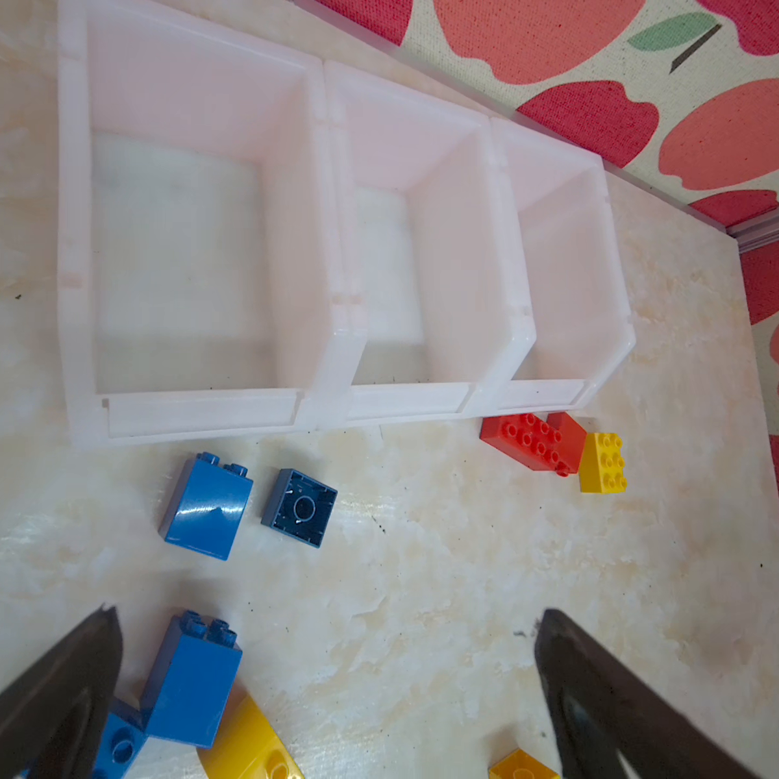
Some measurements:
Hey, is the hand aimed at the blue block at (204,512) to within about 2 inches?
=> no
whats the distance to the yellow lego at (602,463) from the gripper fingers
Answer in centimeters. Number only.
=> 35.3
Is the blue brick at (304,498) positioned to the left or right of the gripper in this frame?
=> left
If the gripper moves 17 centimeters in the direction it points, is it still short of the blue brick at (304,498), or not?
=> no
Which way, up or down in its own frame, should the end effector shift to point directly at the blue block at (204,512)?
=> down
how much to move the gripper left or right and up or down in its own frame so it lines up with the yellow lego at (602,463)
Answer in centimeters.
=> 22.9 to the right, 13.3 down
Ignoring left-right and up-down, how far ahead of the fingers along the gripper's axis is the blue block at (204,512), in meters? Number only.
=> 0.098
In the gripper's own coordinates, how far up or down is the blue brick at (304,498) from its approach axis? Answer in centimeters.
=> 7.7 down
